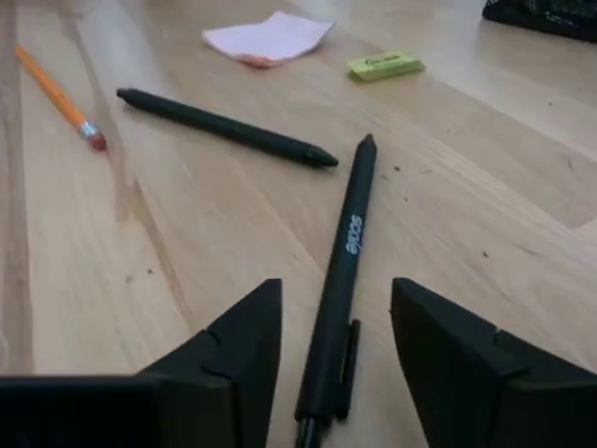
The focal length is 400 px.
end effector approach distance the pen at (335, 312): 10 millimetres
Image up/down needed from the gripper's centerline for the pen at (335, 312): down
